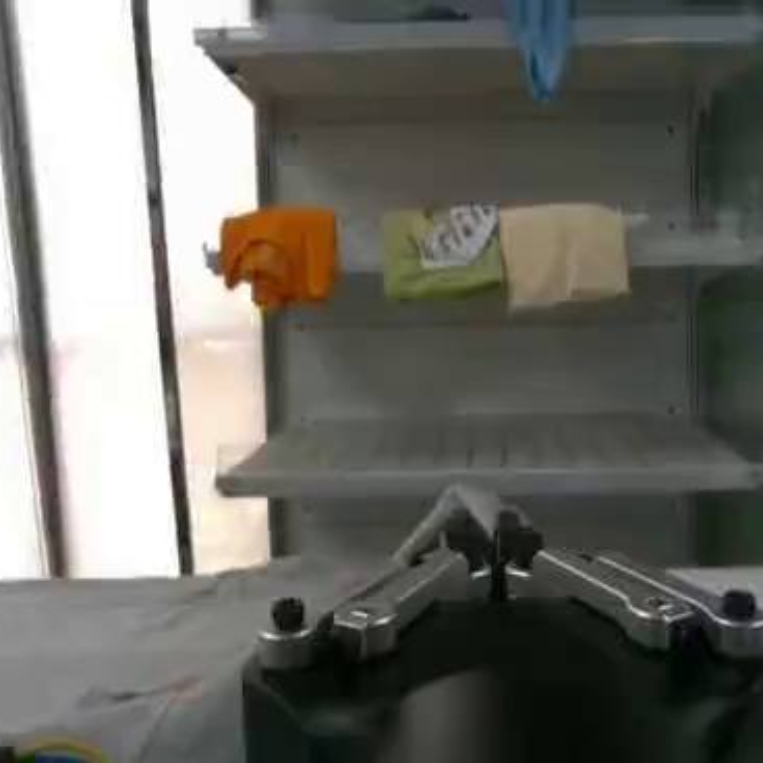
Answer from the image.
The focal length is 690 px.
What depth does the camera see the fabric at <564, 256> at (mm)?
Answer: 1070 millimeters
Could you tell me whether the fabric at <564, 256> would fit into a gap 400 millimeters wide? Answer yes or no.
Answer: Yes
